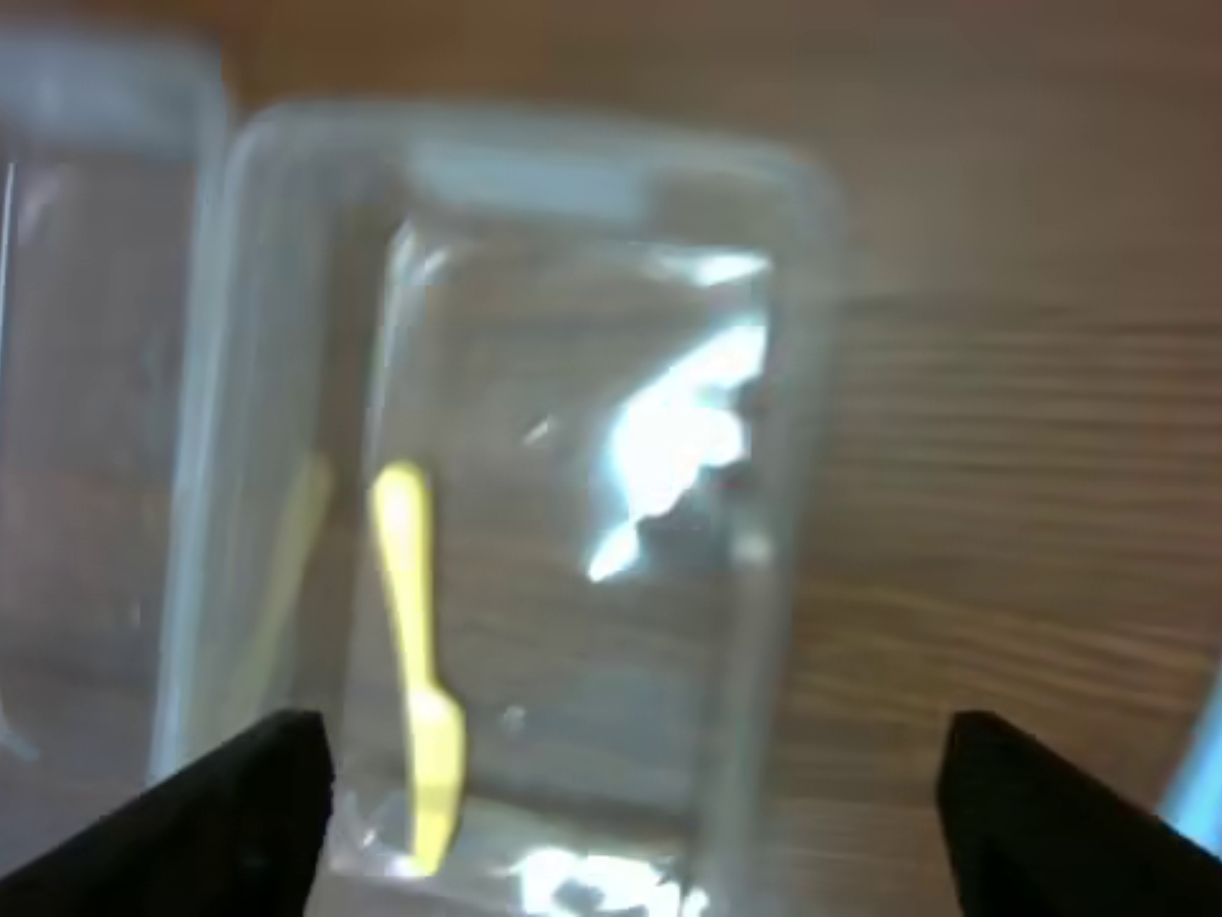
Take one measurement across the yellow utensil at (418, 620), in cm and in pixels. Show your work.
Physical span ≈ 17.4 cm
Endpoints: (401, 462), (445, 857)
Span in pixels = √((445 - 401)² + (857 - 462)²) = 397 px
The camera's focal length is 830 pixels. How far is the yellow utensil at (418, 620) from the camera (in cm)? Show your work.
Distance from the camera = focal length × physical span / span in pixels = 830 × 17.4 / 397 = 36.4 cm
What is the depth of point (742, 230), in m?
0.332
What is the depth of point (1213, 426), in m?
0.311
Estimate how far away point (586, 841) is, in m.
0.352
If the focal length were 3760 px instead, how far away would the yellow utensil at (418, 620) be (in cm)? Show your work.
Distance from the camera = focal length × physical span / span in pixels = 3760 × 17.4 / 397 = 164.8 cm
